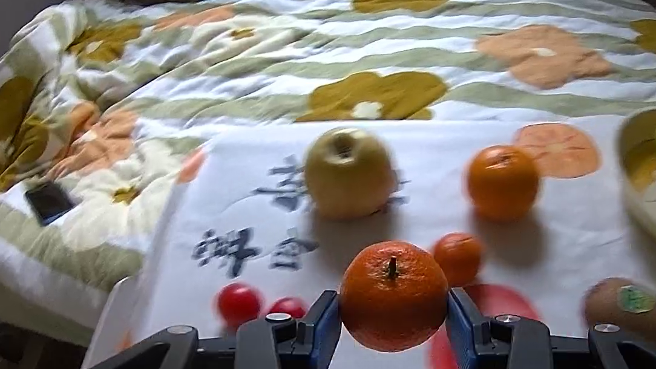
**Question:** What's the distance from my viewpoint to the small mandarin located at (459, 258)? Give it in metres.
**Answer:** The depth is 0.291 metres.

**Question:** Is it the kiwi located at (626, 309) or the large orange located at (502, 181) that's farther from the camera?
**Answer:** The large orange, it's more distant.

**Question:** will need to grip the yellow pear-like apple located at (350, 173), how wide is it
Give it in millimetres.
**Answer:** Approximately 65 millimetres.

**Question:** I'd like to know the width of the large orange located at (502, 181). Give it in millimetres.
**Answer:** It's about 57 millimetres across.

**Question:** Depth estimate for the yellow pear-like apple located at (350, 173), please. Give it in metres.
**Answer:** Approximately 0.320 metres.

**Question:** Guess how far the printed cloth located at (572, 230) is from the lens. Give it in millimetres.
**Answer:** 331 millimetres or so.

